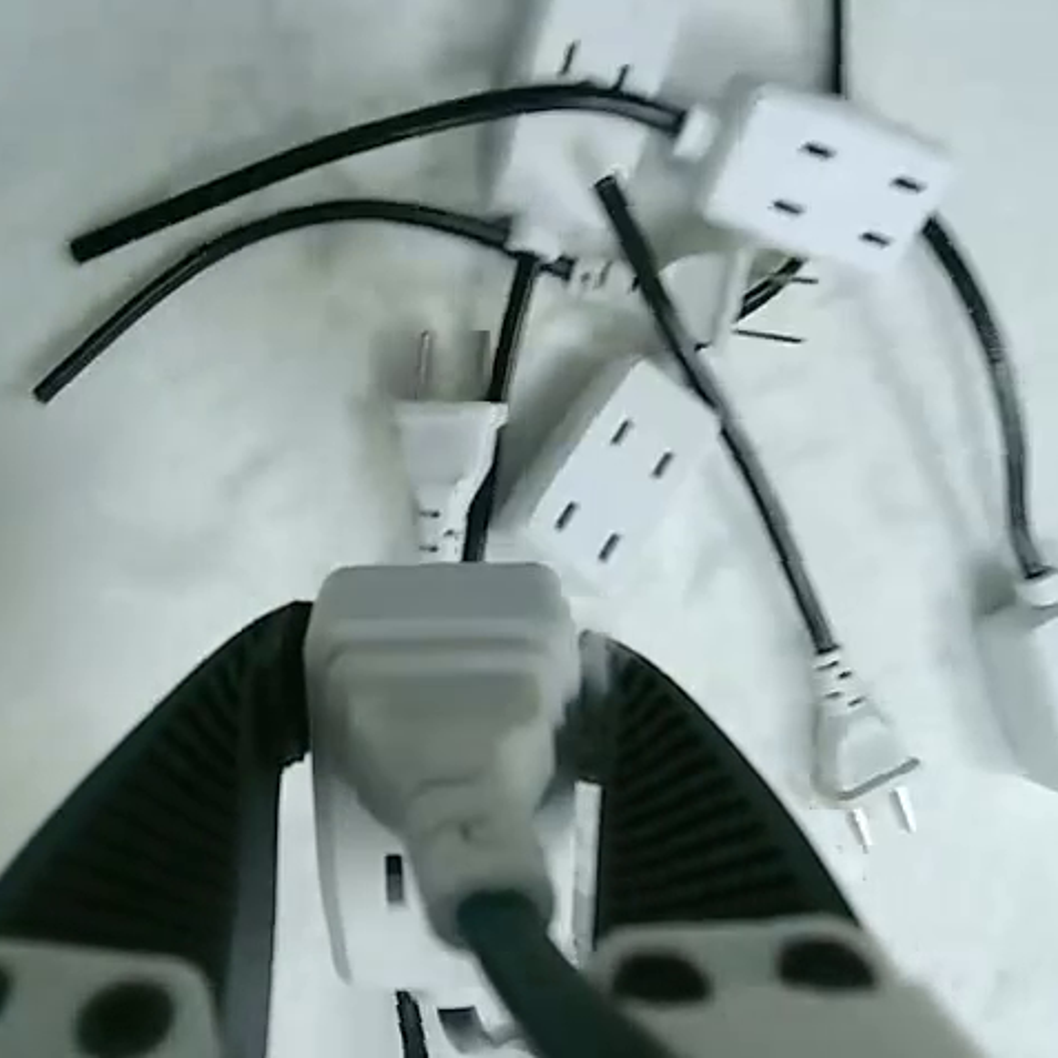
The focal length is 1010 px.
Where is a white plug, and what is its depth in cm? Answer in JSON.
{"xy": [611, 471], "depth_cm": 21.3}
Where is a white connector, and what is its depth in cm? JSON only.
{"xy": [446, 438], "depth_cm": 21.1}
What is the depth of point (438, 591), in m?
0.12
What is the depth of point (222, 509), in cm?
21.6
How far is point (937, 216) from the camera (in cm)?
24.6
